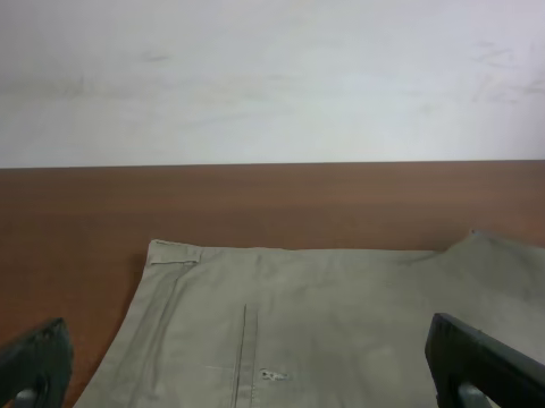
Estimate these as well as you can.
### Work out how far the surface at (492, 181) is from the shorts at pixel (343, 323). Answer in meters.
About 0.470 metres.

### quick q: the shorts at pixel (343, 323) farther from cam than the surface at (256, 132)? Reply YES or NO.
NO.

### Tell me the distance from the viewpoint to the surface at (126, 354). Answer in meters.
About 0.295 metres.

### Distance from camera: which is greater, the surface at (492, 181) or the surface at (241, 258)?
The surface at (492, 181).

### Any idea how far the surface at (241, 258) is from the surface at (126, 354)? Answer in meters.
About 0.161 metres.

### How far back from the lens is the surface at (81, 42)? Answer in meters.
About 0.530 metres.

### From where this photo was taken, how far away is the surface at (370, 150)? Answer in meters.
About 0.699 metres.

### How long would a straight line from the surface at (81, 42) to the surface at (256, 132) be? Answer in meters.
About 0.302 metres.

